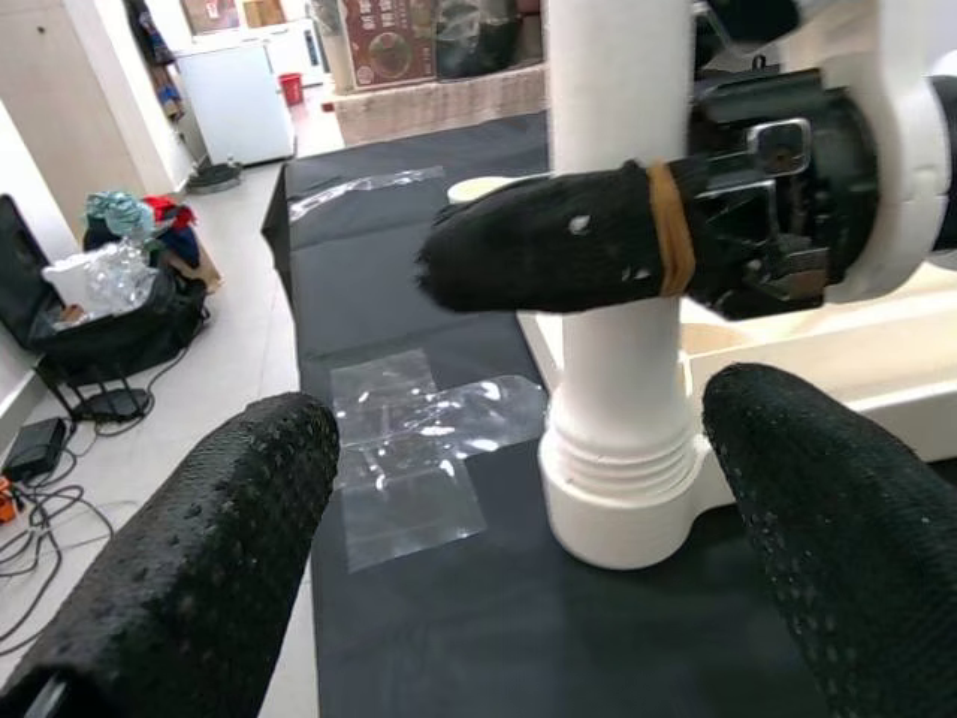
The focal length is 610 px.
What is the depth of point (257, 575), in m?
0.07
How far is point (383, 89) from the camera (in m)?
1.35
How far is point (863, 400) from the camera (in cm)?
22.1
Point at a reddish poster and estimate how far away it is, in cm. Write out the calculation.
Location: (391, 30)
Edge pixels: (350, 45), (432, 40)
Span in the image = sqrt((432 - 350)^2 + (45 - 40)^2) = 82 px
True span: about 17.7 cm
Distance = focal length * true span / span in the image = 610 * 17.7 / 82 = 131.7 cm
